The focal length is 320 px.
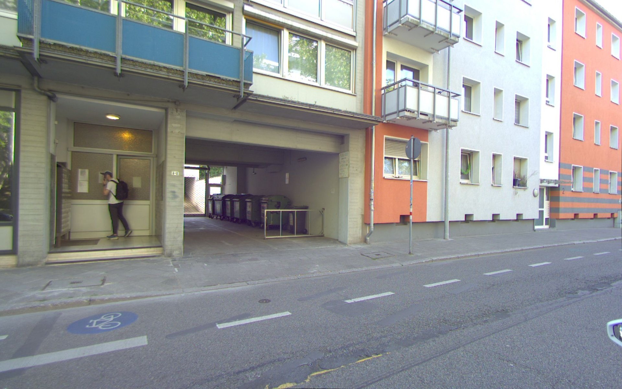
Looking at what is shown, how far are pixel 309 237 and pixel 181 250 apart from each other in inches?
163

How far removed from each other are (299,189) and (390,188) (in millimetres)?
3988

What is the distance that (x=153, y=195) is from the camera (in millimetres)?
9464

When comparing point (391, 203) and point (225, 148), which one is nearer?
point (391, 203)

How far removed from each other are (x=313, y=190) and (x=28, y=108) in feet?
27.0

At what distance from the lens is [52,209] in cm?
692

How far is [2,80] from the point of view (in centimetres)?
600

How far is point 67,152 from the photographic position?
8465 mm

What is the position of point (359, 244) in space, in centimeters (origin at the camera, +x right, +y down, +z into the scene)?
(142, 142, 977)

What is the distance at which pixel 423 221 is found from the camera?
39.1 ft

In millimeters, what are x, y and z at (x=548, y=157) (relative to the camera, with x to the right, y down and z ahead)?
(12180, -1971, 16490)

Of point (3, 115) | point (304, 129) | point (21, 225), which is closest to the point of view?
point (21, 225)

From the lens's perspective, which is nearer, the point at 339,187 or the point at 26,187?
the point at 26,187

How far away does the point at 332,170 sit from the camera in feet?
36.4

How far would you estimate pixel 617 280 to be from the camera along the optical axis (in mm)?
6435

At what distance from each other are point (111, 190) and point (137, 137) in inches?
67.1

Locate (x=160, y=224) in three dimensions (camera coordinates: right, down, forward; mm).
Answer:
(-3625, 623, 7585)

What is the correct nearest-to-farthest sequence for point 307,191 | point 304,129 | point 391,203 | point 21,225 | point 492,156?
point 21,225
point 304,129
point 391,203
point 307,191
point 492,156

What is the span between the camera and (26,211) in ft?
20.2

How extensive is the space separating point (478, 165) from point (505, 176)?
2.05m

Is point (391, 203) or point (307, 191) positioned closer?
point (391, 203)

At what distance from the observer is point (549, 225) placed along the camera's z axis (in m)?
16.7

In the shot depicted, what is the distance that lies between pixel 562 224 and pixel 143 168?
20.5 m
